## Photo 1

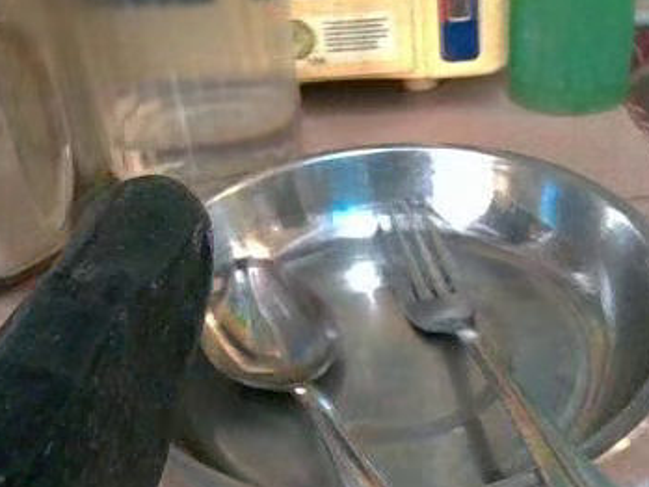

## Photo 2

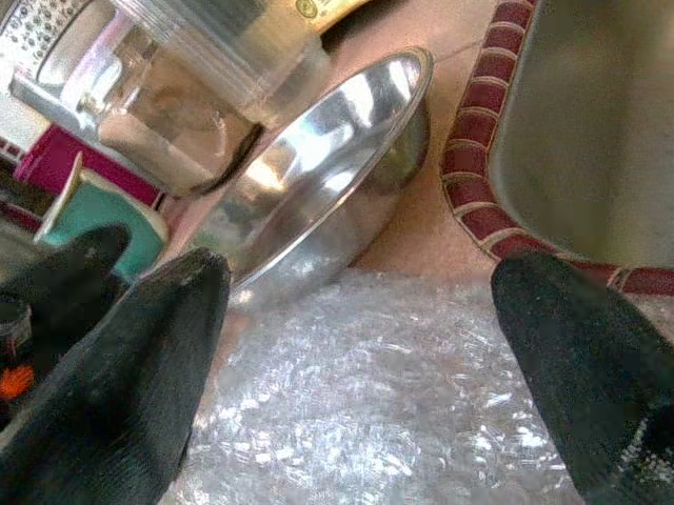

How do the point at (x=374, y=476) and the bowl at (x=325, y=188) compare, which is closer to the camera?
The point at (x=374, y=476)
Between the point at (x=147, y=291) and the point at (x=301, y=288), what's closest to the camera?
The point at (x=147, y=291)
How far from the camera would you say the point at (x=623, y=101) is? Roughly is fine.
Around 266 mm
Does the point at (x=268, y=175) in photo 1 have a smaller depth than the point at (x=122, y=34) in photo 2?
Yes
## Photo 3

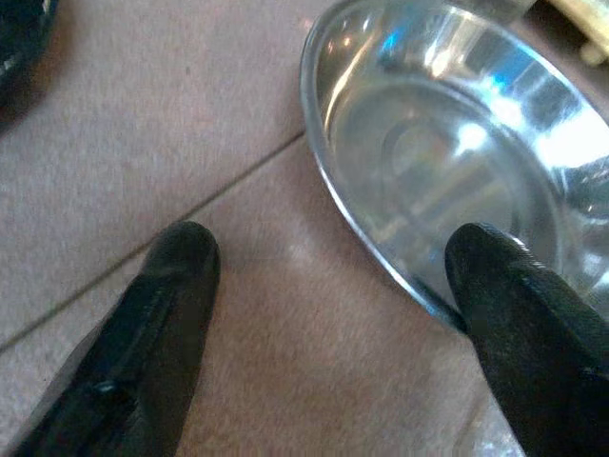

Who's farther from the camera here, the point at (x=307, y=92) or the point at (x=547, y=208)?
The point at (x=547, y=208)
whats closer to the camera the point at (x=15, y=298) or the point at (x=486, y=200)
The point at (x=15, y=298)
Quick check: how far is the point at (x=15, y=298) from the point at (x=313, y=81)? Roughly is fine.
Around 101 mm
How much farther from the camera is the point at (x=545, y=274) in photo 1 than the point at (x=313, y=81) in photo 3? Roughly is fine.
123 mm
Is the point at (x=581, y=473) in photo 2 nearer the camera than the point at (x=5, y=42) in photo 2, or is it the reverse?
The point at (x=581, y=473) in photo 2
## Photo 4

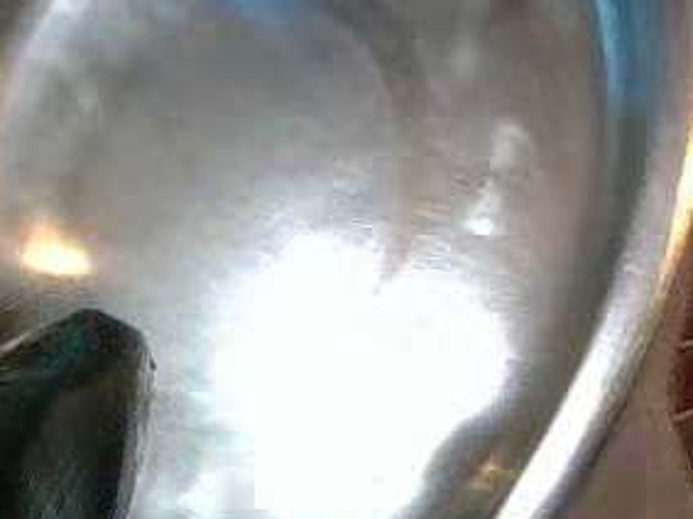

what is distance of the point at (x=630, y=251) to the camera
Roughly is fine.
Around 96 mm
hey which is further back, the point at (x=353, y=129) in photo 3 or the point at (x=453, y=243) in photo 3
The point at (x=353, y=129) in photo 3
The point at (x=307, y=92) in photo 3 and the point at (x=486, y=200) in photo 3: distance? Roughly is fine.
Around 101 mm
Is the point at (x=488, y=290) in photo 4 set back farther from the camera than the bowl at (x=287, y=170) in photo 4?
No
